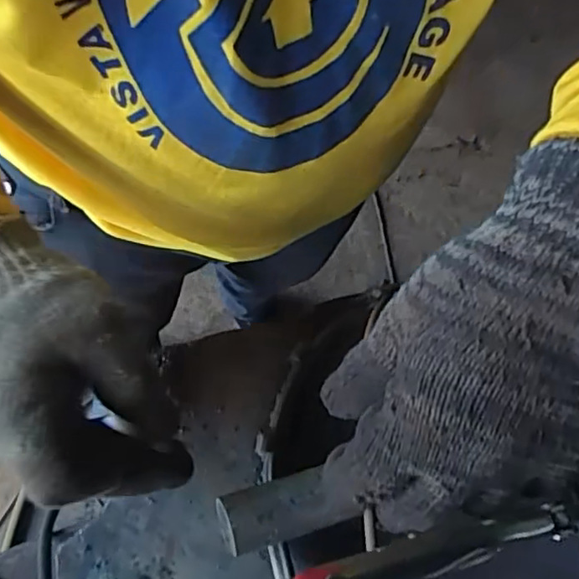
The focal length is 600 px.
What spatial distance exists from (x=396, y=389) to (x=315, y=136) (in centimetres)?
12.5

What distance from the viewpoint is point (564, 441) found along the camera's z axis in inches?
9.36

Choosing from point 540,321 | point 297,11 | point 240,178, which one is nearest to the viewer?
point 540,321

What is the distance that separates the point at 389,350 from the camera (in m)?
0.27

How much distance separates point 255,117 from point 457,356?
0.13 m

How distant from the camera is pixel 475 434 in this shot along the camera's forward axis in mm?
230

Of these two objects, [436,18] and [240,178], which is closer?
[436,18]

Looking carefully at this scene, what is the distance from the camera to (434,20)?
0.915 ft

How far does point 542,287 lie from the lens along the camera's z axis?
226 mm

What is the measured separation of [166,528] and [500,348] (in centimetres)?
21.5

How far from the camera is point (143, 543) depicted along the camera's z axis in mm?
326

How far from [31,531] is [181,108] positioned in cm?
98.2

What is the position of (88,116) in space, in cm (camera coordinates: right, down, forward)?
(-9.7, -8.1, 29.1)

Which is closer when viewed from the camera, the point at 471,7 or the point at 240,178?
the point at 471,7

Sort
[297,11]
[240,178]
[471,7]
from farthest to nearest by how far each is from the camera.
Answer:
[240,178]
[471,7]
[297,11]

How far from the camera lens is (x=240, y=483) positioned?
35.0 cm

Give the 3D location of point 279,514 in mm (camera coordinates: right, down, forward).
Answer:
(-6, 119, 308)

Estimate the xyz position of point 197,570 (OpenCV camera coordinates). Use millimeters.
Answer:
(-53, 162, 329)

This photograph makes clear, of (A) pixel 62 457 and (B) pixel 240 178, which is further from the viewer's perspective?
(B) pixel 240 178

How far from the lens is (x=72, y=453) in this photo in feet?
0.78

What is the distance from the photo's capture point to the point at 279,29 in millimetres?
252

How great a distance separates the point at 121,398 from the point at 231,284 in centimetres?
86.1

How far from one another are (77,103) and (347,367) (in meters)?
0.18
